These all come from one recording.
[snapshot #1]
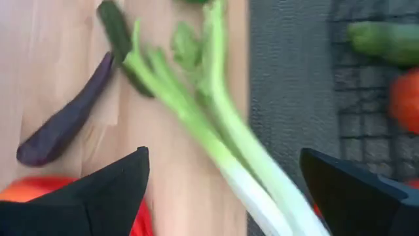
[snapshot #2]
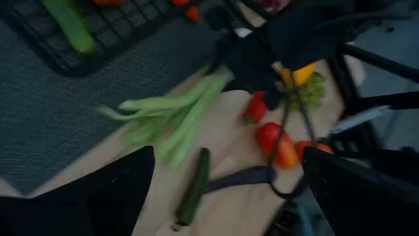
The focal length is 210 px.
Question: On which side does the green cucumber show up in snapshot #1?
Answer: Right

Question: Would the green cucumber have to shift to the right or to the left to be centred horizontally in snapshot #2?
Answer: Right

